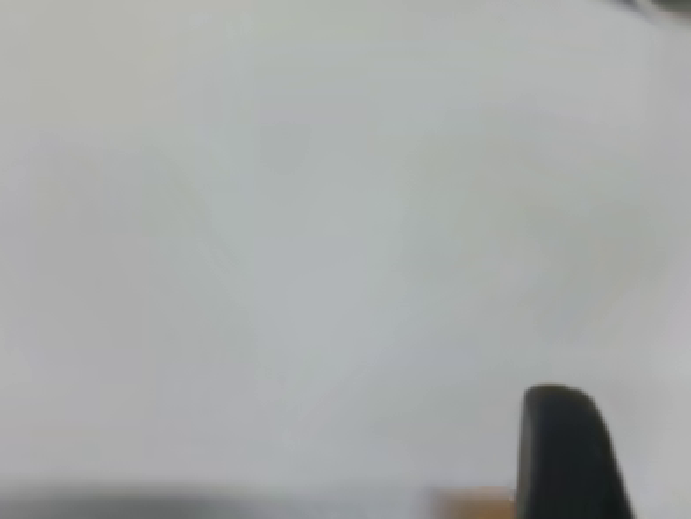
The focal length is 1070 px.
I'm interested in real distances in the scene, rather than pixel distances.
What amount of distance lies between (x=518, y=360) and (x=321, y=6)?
0.19 m

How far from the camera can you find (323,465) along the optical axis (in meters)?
0.48

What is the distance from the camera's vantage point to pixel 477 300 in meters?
0.45

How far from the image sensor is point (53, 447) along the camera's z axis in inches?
17.25

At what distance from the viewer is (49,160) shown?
374 millimetres

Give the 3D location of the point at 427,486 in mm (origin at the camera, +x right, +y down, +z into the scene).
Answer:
(39, 107, 511)

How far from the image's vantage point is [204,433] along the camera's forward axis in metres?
0.45

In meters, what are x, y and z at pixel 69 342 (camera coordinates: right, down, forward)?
(-0.105, 0.032, 0.414)

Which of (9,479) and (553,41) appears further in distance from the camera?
(9,479)

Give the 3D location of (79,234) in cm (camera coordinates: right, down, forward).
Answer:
(-9.6, -0.9, 39.2)

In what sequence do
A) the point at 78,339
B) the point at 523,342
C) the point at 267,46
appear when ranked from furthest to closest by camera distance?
the point at 523,342
the point at 78,339
the point at 267,46

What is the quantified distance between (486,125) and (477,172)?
20 mm

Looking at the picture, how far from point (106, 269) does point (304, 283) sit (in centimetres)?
7.6

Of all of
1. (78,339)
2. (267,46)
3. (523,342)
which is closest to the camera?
(267,46)

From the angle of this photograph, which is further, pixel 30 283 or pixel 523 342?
pixel 523 342

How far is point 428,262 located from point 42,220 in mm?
151

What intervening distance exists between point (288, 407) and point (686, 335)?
0.611ft

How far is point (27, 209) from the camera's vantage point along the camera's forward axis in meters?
0.38

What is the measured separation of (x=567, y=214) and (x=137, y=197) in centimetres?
17.5

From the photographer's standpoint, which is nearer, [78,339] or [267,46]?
[267,46]

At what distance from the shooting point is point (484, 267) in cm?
44.4

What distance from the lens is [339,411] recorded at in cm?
46.3

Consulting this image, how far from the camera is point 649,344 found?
0.49 m
